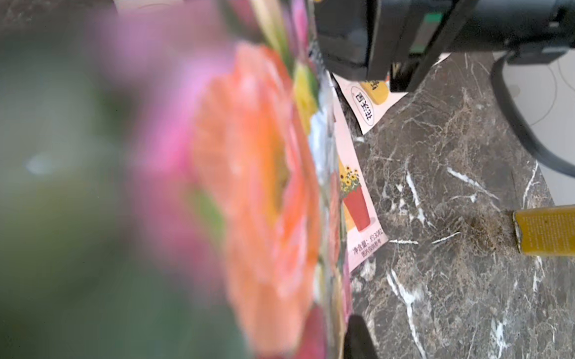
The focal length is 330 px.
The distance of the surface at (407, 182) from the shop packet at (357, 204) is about 56 mm.
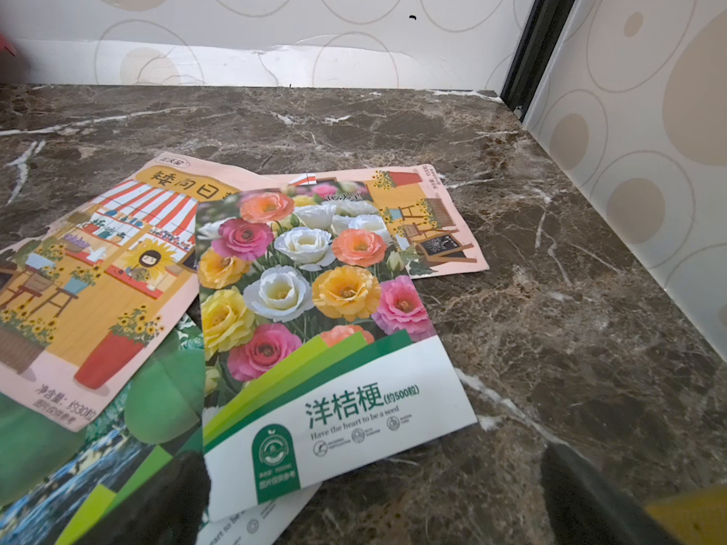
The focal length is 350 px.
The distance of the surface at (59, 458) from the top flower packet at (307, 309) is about 116 mm.
